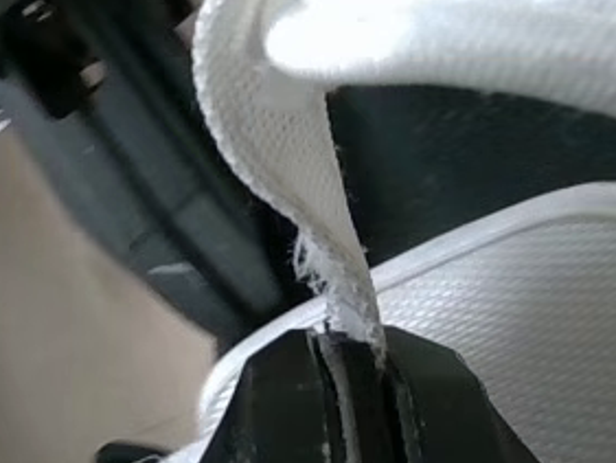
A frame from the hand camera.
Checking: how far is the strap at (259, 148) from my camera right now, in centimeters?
7.5 centimeters.
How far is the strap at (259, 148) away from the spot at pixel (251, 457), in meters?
0.026 meters.
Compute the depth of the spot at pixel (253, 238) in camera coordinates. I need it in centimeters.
13.1 centimeters.
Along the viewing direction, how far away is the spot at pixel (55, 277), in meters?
0.198 meters.
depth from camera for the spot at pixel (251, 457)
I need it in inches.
2.6 inches.
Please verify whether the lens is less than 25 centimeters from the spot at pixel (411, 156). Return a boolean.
True
